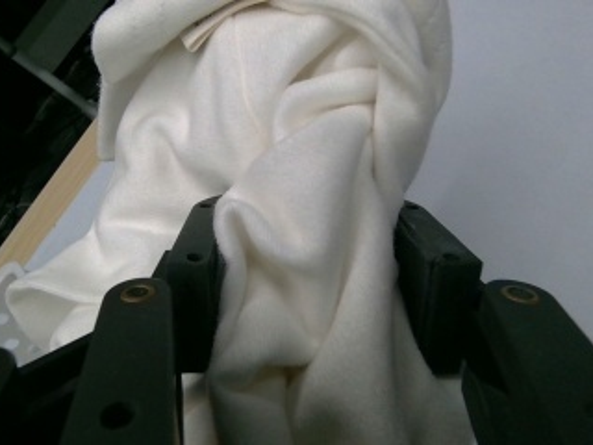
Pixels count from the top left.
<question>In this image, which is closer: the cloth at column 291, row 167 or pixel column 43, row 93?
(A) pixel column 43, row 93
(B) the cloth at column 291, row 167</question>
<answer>(B)</answer>
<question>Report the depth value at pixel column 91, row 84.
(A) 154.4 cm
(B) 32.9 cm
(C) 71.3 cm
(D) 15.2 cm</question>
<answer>(A)</answer>
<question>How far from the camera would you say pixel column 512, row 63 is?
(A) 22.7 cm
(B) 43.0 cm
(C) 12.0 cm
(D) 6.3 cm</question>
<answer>(A)</answer>
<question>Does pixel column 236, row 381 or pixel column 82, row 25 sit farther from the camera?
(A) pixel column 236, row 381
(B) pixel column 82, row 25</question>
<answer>(B)</answer>
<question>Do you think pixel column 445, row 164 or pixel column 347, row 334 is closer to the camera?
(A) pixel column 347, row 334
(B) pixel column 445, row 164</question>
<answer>(A)</answer>
